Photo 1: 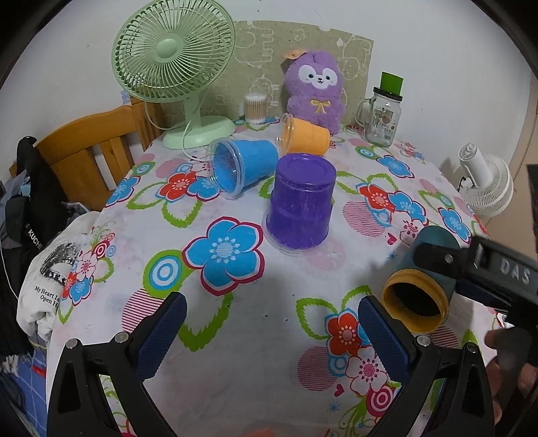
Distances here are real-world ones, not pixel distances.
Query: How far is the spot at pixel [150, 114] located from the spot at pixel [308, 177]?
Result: ~49.9 cm
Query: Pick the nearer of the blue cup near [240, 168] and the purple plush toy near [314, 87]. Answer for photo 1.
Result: the blue cup
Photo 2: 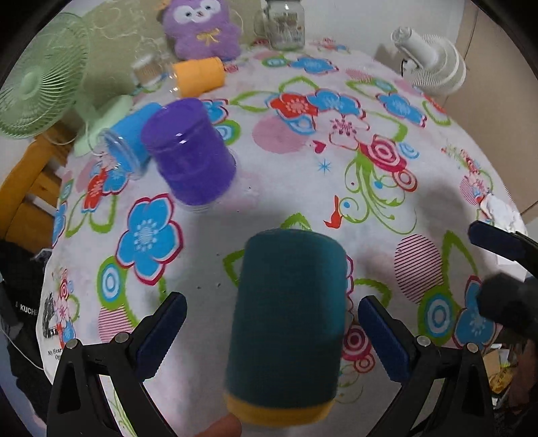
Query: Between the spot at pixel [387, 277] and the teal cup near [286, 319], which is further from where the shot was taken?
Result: the spot at pixel [387, 277]
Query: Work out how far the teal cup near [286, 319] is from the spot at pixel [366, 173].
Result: ~15.8 cm
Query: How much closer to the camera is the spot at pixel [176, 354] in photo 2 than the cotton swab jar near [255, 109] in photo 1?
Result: 29.7 cm
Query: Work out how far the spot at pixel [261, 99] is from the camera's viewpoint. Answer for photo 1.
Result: ~42.0 cm
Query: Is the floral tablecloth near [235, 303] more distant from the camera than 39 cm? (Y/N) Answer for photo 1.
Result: N
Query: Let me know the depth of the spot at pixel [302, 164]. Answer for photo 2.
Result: ~18.9 cm
